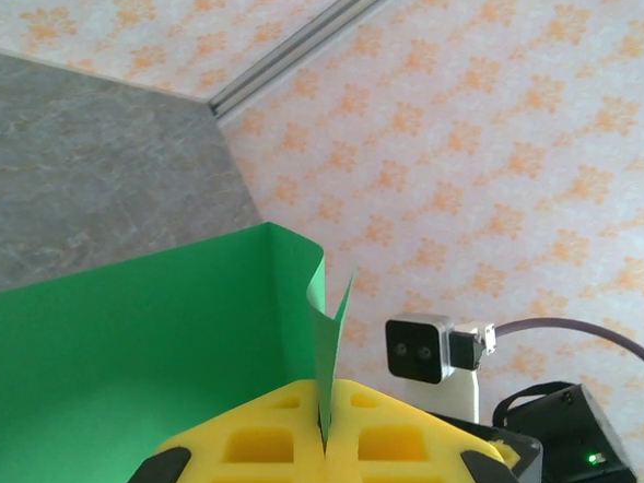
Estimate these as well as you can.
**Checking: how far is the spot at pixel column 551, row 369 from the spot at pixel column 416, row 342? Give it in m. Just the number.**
0.482

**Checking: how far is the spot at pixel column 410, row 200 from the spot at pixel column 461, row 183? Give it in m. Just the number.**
0.084

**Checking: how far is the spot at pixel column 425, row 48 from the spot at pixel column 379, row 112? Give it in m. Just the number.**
0.116

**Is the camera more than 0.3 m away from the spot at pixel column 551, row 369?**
Yes.

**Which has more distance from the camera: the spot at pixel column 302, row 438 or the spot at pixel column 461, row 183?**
spot at pixel column 461, row 183

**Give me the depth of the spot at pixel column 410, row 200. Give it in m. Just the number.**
0.705

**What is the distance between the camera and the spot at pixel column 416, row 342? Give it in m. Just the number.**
0.282

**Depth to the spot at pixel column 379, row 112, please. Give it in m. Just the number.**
0.706

